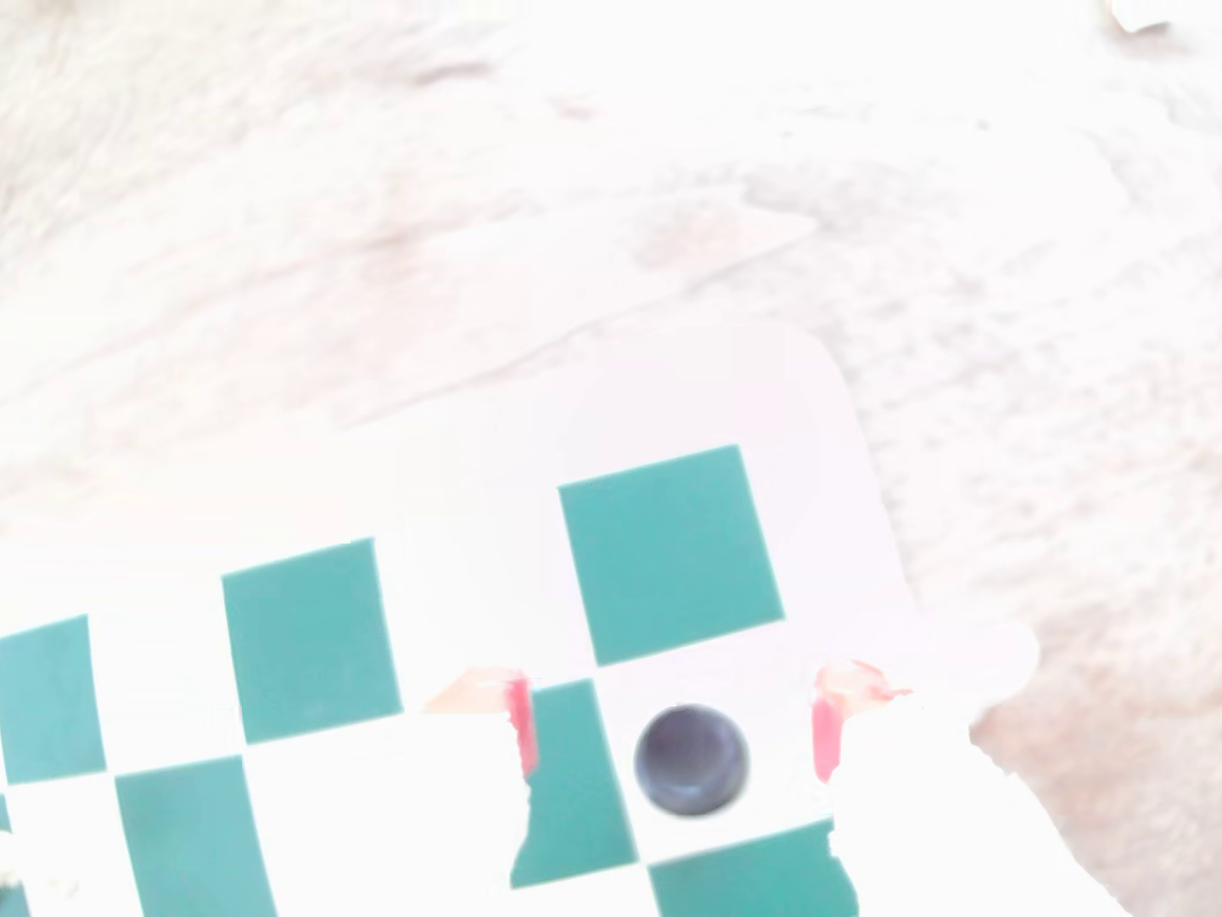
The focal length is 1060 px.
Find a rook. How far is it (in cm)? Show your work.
Location: (691, 760)
Opposite edges: (635, 772), (748, 749)
Size in the image = √((748 − 635)² + (772 − 749)²) = 115 px
Physical size ≈ 2.0 cm
Depth = focal length × physical size / size in the image = 1060 × 2.0 / 115 = 18.4 cm
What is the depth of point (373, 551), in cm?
20.2
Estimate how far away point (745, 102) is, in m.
0.234
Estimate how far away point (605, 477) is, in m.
0.207
